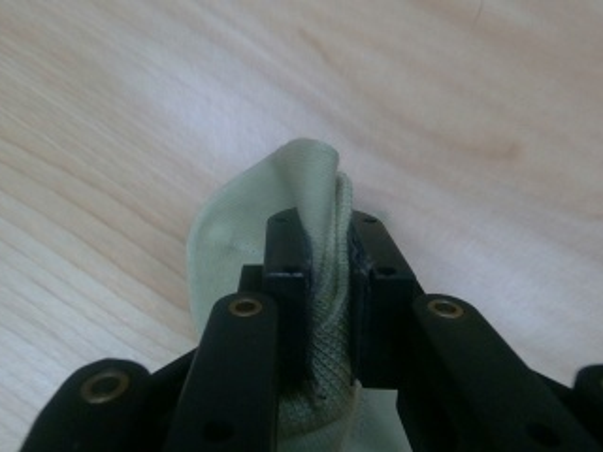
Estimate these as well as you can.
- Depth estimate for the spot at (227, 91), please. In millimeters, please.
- 158 mm.
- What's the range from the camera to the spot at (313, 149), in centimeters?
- 10.1 cm.
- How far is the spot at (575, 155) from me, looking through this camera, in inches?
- 6.4 in.
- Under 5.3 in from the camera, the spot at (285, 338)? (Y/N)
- Y.
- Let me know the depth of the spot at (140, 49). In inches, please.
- 6.3 in.
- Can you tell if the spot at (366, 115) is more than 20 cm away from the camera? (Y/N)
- N.
